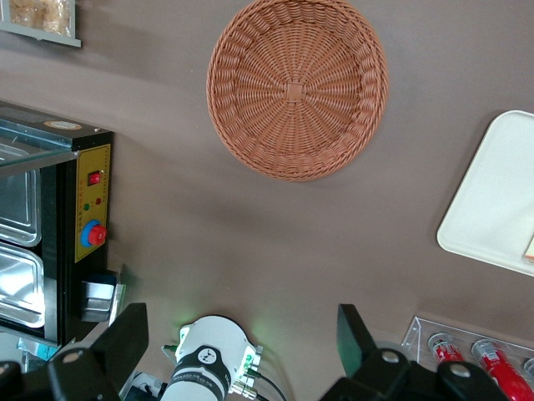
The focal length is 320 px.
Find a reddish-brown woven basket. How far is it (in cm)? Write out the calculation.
Position in the image: (297, 74)
Opposite edges: (207, 90), (386, 90)
Size in the image = 386 − 207 = 179 px
True size ≈ 29.1 cm
Distance from the camera = focal length × true size / size in the image = 320 × 29.1 / 179 = 52.0 cm
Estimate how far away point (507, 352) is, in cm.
66.5
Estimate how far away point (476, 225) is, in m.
0.596
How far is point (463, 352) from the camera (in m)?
0.682
